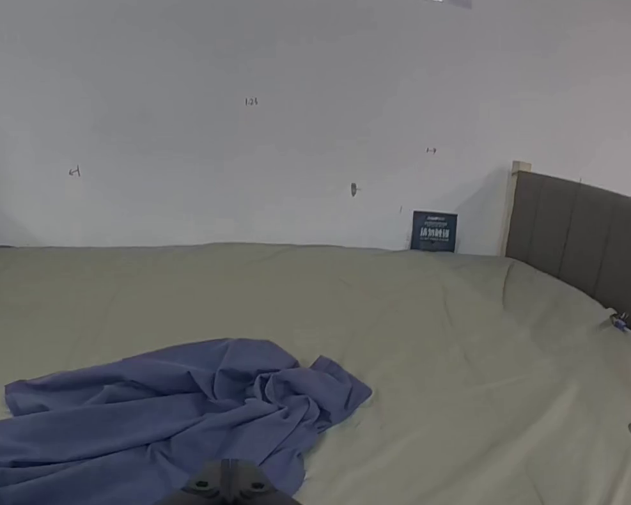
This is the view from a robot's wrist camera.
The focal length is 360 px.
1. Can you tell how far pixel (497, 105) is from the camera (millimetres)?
1189
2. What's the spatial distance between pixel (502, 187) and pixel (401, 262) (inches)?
23.6
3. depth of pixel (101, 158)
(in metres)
1.078
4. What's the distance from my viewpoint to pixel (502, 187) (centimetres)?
127.3
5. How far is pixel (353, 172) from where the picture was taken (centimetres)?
120.4
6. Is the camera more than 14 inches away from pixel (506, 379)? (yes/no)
yes
